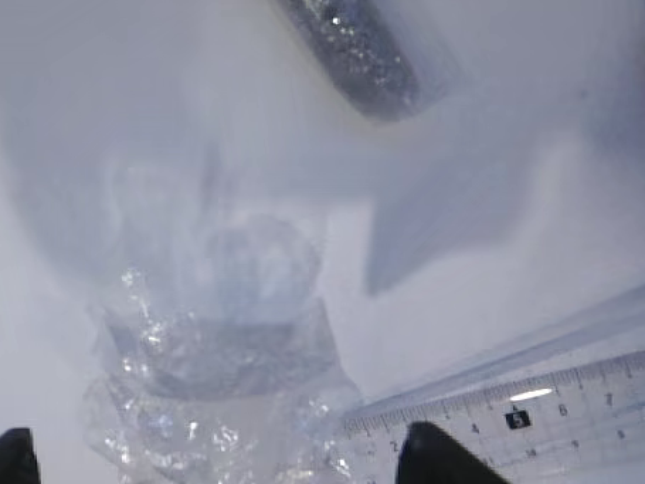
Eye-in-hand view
> What distance separates the ruler from the camera, in mm?
164 mm
> State the lateral offset of the ruler with respect to the gripper tips. In mm, please.
right 91 mm
